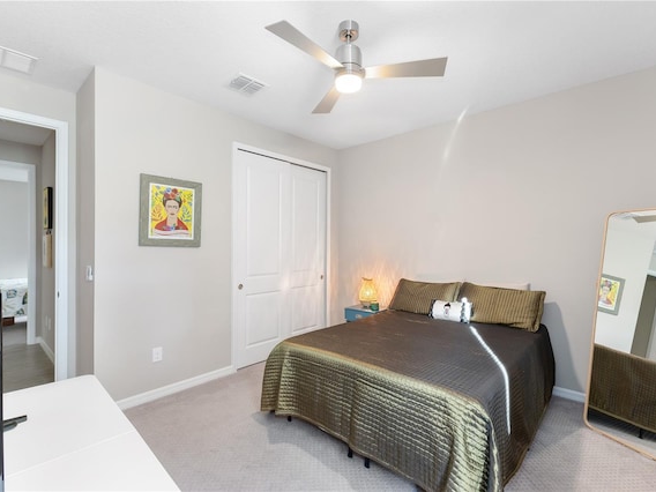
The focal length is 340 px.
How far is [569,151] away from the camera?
2.68m

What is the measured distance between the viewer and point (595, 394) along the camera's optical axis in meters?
2.30

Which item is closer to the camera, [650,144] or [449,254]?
[650,144]

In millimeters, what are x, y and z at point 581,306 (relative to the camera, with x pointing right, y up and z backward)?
(2016, -481, -2625)

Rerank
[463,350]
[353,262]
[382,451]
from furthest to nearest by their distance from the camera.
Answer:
[353,262]
[463,350]
[382,451]

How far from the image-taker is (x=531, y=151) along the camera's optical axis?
2.89 metres

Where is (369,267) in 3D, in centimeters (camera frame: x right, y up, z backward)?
(50, -26, -409)

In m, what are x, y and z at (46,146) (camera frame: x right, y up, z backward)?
(-3.15, 1.12, -3.91)

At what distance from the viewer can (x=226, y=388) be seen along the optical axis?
295 centimetres

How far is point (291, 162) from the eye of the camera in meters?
3.87

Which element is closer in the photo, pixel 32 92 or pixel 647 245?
pixel 647 245

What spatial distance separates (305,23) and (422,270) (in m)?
2.53

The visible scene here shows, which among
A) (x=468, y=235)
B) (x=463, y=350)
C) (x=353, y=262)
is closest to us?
(x=463, y=350)

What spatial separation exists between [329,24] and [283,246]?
2.35 m

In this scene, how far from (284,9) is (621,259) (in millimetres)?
2687

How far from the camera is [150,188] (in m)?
2.73

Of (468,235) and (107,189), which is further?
(468,235)

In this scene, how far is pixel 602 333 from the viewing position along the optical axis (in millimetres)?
2338

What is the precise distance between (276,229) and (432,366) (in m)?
2.40

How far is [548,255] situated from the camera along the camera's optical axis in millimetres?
2788

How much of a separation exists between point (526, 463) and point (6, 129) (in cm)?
520

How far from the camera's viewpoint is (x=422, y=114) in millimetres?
3230

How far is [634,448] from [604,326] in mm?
752
